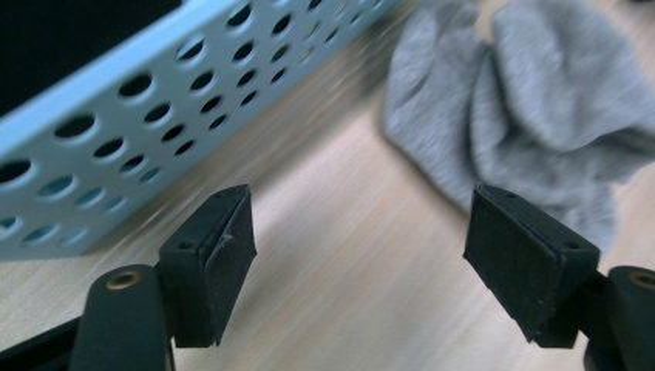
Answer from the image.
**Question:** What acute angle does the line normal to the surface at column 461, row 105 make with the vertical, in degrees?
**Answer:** 7

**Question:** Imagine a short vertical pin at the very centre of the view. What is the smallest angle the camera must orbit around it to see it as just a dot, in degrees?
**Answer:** 15

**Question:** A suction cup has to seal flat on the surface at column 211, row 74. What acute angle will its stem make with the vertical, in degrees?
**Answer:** 84

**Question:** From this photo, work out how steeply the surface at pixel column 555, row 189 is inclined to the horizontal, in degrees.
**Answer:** 21

